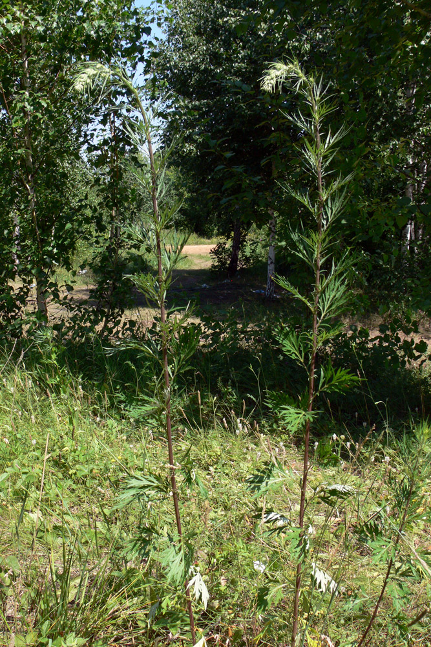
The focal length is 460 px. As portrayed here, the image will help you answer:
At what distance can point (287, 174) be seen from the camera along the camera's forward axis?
4.75m

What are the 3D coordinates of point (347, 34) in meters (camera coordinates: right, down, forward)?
(1.01, -2.21, 3.53)

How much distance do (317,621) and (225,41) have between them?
11017 millimetres

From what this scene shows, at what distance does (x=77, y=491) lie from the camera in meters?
2.47

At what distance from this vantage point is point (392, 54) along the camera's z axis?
325 cm

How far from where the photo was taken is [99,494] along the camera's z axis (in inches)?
97.6

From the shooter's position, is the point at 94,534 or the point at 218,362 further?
the point at 218,362

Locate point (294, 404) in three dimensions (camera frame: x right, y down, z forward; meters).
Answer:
(0.23, 0.24, 1.36)

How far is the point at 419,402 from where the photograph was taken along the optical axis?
3.96m

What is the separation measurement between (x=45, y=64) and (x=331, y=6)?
277cm

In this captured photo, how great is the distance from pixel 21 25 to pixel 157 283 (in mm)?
3824

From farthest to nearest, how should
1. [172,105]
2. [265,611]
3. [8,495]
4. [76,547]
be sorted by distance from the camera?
1. [172,105]
2. [8,495]
3. [76,547]
4. [265,611]

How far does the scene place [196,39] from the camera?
436 inches

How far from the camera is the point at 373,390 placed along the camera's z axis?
4004 millimetres

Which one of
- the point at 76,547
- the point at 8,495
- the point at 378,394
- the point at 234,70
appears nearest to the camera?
the point at 76,547

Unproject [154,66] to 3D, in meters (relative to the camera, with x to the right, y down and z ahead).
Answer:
(-0.59, -2.49, 4.46)

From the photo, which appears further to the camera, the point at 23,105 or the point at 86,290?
the point at 86,290

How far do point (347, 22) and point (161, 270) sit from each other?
314 cm

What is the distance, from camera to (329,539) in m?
2.13

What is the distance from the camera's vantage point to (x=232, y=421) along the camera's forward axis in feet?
10.3

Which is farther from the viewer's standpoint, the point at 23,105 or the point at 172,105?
the point at 23,105

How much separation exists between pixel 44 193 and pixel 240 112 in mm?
5052

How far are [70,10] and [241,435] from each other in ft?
12.6
